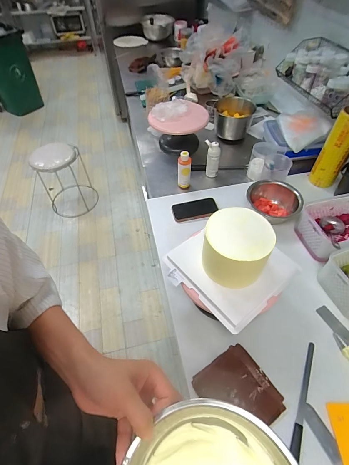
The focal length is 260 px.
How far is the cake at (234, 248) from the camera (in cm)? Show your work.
Edge pixels: (238, 207), (238, 288)
True size ≈ 17.0 cm
Size in pixels = 288 - 207 = 81 px
Depth = focal length · true size / size in pixels = 260 · 17.0 / 81 = 54.6 cm
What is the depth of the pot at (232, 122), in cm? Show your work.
Edge pixels: (235, 96), (235, 142)
True size ≈ 20.1 cm
Size in pixels = 142 - 96 = 46 px
Depth = focal length · true size / size in pixels = 260 · 20.1 / 46 = 113.6 cm
